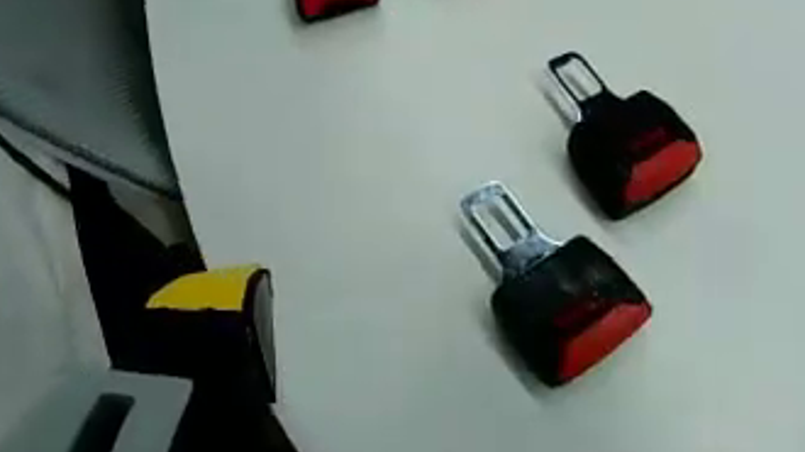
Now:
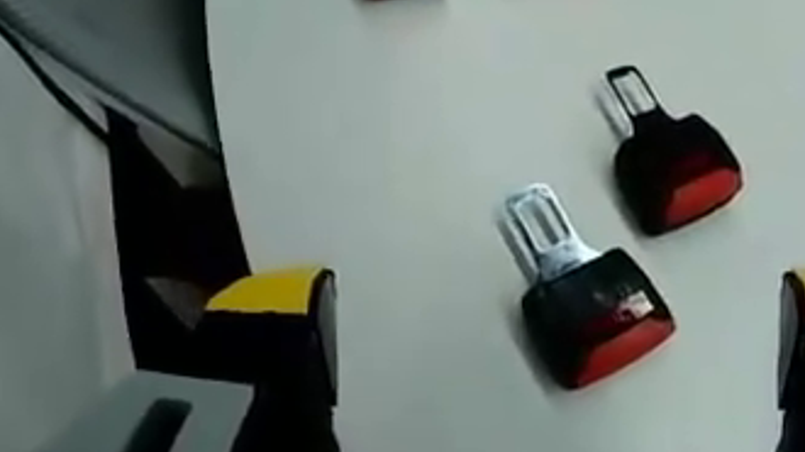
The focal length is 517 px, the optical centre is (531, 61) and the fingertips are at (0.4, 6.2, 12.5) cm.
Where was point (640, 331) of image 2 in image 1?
[615, 317]
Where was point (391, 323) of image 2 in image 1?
[358, 332]
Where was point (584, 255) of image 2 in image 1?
[547, 247]
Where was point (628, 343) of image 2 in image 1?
[605, 331]
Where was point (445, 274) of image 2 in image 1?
[407, 279]
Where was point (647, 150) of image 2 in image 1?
[599, 133]
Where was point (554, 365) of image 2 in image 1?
[534, 361]
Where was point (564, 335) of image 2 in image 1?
[539, 330]
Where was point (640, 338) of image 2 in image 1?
[616, 325]
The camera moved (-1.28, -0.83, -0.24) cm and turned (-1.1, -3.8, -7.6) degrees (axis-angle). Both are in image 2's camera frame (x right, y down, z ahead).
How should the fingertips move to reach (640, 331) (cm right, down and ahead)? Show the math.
In image 1: (615, 317)
Lens distortion: too large to triangulate
Depth ≈ 18.1 cm
Right of the camera ≈ 4.3 cm
Down from the camera ≈ 10.6 cm
Offset = (right, down, depth) − fingertips = (4.3, 10.6, 18.1) − (0.4, 6.2, 12.5) = (3.9, 4.4, 5.6) cm
Between the fingers? no
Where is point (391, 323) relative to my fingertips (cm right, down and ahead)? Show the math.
In image 1: (358, 332)
Lens distortion: too large to triangulate
Depth ≈ 18.8 cm
Right of the camera ≈ -5.8 cm
Down from the camera ≈ 10.8 cm
Offset = (right, down, depth) − fingertips = (-5.8, 10.8, 18.8) − (0.4, 6.2, 12.5) = (-6.2, 4.6, 6.3) cm
Between the fingers? no
